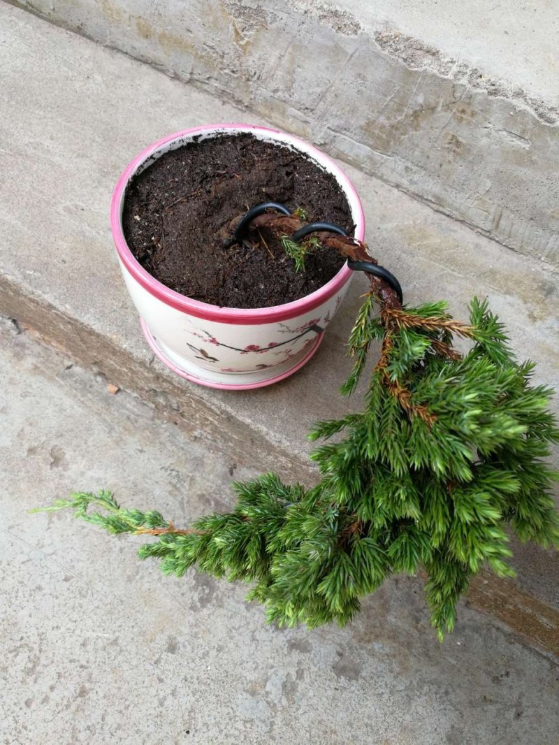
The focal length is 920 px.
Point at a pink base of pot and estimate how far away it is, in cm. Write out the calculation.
Location: (228, 385)
Endpoints: (152, 351), (300, 369)
Apparent size = sqrt((300 - 152)^2 + (369 - 351)^2) = 149 px
Physical size ≈ 12.6 cm
Distance = focal length * physical size / apparent size = 920 * 12.6 / 149 = 77.8 cm
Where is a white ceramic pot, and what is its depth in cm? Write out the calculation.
Location: (230, 328)
Endpoints: (198, 126), (247, 386)
Apparent size = sqrt((247 - 198)^2 + (386 - 126)^2) = 265 px
Physical size ≈ 19.5 cm
Distance = focal length * physical size / apparent size = 920 * 19.5 / 265 = 67.7 cm
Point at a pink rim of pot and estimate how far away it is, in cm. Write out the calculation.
Location: (215, 309)
Endpoints: (112, 233), (360, 240)
Apparent size = sqrt((360 - 112)^2 + (240 - 233)^2) = 248 px
Physical size ≈ 17.5 cm
Distance = focal length * physical size / apparent size = 920 * 17.5 / 248 = 64.9 cm
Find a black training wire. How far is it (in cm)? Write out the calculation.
Location: (316, 228)
Endpoints: (247, 212), (401, 286)
Apparent size = sqrt((401 - 247)^2 + (286 - 212)^2) = 171 px
Physical size ≈ 11.4 cm
Distance = focal length * physical size / apparent size = 920 * 11.4 / 171 = 61.3 cm
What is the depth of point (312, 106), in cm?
92.2
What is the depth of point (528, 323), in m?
0.867
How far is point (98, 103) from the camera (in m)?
0.953
